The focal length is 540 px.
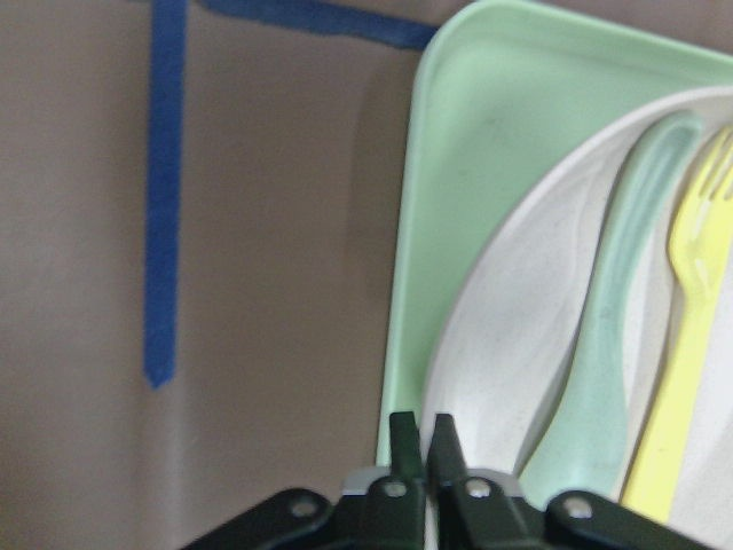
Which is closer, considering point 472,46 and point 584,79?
point 472,46

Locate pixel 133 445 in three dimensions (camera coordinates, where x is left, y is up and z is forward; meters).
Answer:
(0.087, -0.061, 0.191)

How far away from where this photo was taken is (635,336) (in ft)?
0.71

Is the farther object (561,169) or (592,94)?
(592,94)

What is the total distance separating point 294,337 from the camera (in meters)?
0.21

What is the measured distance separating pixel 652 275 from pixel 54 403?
0.22m

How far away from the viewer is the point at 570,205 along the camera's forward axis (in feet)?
0.62

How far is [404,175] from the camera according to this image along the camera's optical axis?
0.21 metres

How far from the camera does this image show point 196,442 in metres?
0.20

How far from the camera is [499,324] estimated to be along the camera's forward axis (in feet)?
0.62

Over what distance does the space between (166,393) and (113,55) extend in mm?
114

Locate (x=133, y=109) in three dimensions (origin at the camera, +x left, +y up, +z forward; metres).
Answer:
(0.077, 0.052, 0.169)

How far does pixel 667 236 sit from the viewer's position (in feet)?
0.69

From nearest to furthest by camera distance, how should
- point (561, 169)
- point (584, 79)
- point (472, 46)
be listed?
1. point (561, 169)
2. point (472, 46)
3. point (584, 79)

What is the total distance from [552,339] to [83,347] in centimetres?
16.5

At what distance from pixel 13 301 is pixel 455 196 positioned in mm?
161

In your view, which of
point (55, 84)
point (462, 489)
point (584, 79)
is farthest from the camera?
point (584, 79)

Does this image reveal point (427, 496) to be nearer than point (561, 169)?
Yes

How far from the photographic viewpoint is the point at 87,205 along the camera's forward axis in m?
0.17

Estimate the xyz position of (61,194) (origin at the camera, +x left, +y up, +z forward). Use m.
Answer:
(0.098, 0.025, 0.167)

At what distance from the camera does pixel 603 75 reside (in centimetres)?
23.2

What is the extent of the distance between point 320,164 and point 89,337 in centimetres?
9.8
